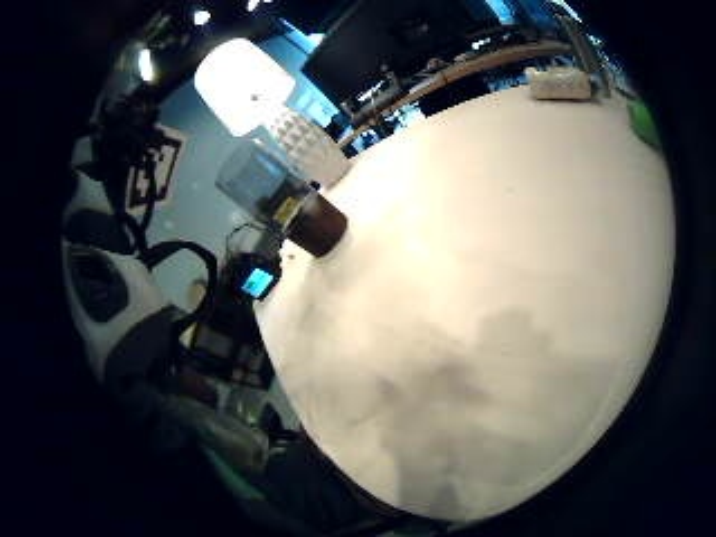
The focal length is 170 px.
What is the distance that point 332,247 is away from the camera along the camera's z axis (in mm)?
301
